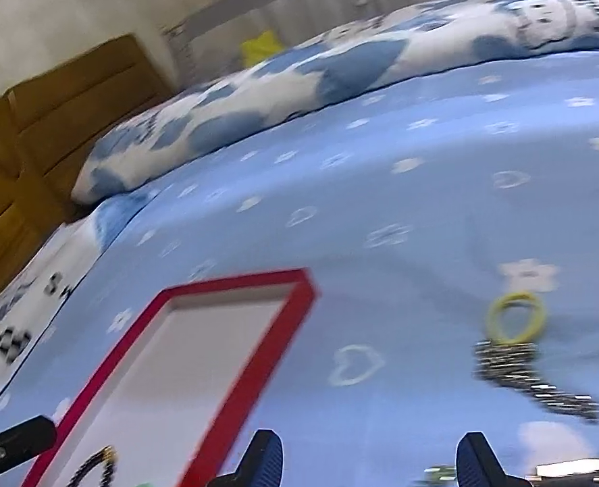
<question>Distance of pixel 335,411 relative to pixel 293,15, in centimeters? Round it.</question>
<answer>The distance is about 161 centimeters.</answer>
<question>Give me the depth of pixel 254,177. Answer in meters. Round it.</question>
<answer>Pixel 254,177 sits about 0.73 meters away.</answer>
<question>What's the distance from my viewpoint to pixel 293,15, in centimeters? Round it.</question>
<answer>It's 149 centimeters away.</answer>
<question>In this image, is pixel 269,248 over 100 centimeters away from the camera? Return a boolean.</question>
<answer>False</answer>
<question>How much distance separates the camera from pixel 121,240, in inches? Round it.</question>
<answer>Approximately 33 inches.</answer>
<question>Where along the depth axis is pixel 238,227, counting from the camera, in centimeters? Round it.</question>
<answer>57 centimeters, roughly.</answer>
